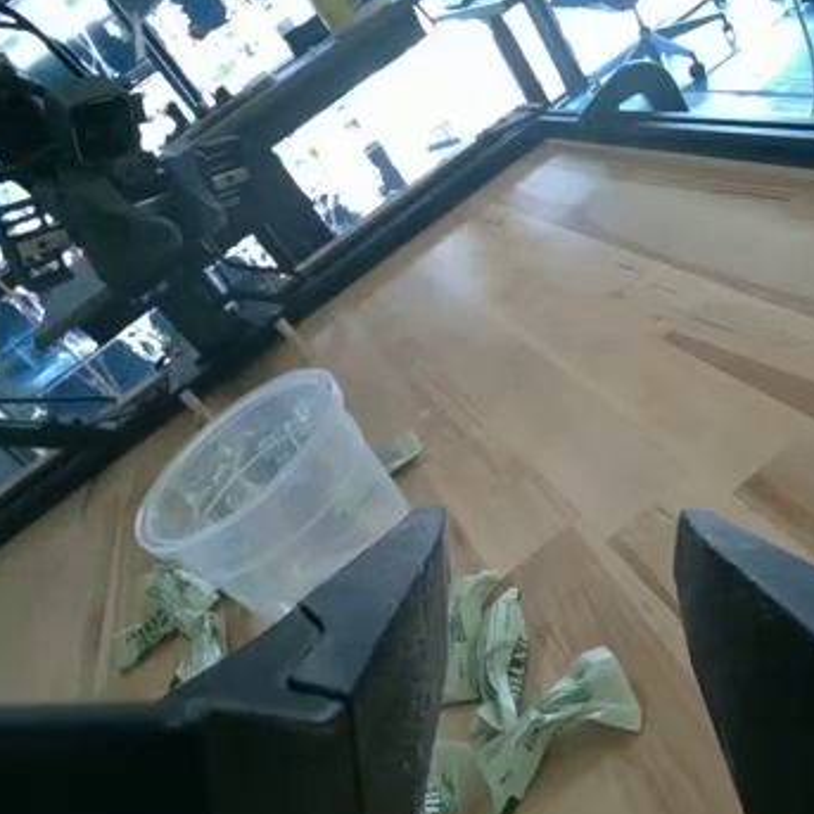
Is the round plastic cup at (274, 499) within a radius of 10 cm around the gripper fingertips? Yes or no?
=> no
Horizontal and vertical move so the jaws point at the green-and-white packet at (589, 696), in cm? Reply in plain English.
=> 2.0 cm right and 11.4 cm down should do it.
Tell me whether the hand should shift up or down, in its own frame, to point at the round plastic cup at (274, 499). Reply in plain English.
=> In the gripper's own frame, the vertical direction toward the round plastic cup at (274, 499) is down.
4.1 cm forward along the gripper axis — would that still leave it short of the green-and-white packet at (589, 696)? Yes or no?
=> yes
